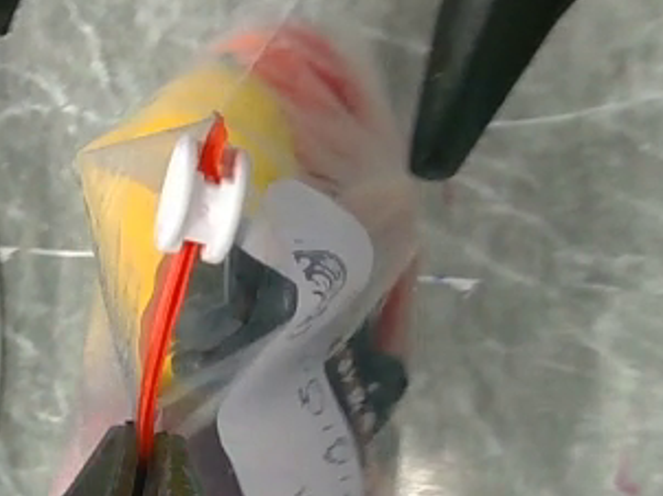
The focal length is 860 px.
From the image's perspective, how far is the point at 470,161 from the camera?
0.47 metres

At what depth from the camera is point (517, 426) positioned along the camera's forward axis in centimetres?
45.3

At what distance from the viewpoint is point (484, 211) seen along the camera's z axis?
1.514ft

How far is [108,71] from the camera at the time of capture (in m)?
0.53

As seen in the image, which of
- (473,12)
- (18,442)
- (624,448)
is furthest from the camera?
(18,442)

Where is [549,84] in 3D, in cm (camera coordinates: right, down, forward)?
(10.4, -7.8, 45.5)

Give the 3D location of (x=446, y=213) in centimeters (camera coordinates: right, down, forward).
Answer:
(5.8, -1.7, 46.7)

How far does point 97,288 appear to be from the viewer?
528mm

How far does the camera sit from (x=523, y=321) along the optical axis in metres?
0.45

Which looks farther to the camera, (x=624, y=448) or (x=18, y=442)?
(x=18, y=442)

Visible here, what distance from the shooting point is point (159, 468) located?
11.9 cm

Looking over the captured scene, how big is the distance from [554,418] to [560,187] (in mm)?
114

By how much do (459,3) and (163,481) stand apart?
0.07 m

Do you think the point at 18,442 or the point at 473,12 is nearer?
the point at 473,12

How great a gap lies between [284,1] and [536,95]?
5.79 inches

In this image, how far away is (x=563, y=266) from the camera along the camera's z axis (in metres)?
0.45

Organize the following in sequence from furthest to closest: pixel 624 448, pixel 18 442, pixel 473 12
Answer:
1. pixel 18 442
2. pixel 624 448
3. pixel 473 12

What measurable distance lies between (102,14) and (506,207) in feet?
0.89

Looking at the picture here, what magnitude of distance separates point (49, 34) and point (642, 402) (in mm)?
405

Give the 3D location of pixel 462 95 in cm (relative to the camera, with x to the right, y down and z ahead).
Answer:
(1.6, -2.0, 11.9)

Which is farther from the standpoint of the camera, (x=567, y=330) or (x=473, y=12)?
(x=567, y=330)

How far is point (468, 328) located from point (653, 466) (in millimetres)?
109

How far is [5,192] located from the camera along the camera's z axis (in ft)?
1.81
